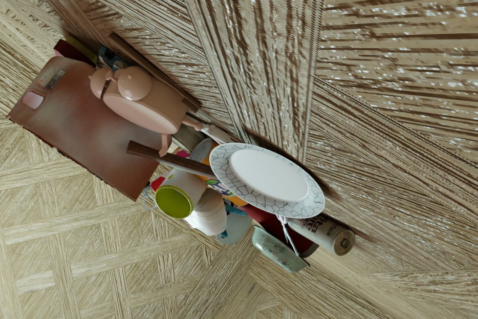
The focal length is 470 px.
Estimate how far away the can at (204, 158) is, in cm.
93.0
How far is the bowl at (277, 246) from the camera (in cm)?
108.5
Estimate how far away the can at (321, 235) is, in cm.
91.2
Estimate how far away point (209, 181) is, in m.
1.048
